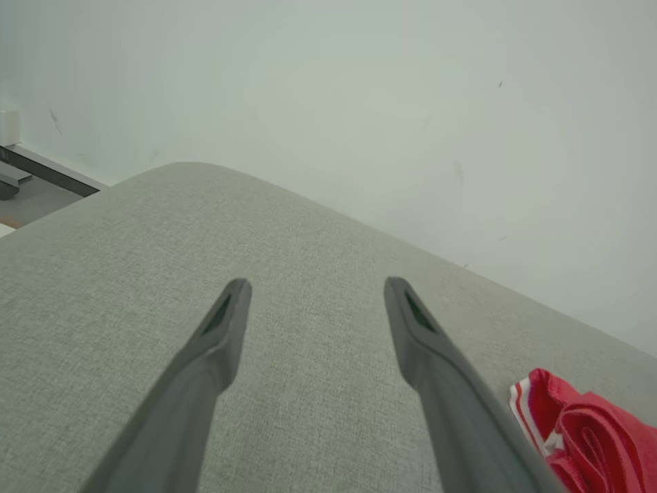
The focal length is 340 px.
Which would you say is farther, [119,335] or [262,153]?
[262,153]

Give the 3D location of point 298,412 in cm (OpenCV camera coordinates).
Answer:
(-1.8, 9.6, 19.6)

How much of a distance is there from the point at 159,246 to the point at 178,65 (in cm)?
54.1

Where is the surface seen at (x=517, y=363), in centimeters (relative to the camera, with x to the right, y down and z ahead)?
(16.4, 10.2, 30.1)

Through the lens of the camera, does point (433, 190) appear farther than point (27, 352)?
Yes

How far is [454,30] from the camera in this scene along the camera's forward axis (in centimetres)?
55.5

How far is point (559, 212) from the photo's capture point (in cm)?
67.6

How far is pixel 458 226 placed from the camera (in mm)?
719

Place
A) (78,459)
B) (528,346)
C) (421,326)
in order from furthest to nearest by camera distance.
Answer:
(528,346)
(78,459)
(421,326)

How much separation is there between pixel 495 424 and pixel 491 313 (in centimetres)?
33.8

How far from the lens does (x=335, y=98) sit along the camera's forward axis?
2.060 ft

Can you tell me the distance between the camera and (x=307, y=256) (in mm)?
331

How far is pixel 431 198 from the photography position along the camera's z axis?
0.696 m

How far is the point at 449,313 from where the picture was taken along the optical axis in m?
0.332

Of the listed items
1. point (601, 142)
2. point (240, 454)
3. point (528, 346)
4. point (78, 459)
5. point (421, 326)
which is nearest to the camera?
point (421, 326)

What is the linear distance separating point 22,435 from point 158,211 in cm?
21.0

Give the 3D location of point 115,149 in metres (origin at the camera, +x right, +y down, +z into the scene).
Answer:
(-0.500, -0.228, 0.741)

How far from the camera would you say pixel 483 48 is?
1.841 feet

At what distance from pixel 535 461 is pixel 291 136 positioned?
0.679 m

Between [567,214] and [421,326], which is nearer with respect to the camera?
[421,326]

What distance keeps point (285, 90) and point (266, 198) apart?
32.5 centimetres

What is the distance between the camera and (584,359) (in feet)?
1.204

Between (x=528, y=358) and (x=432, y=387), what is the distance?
0.302m
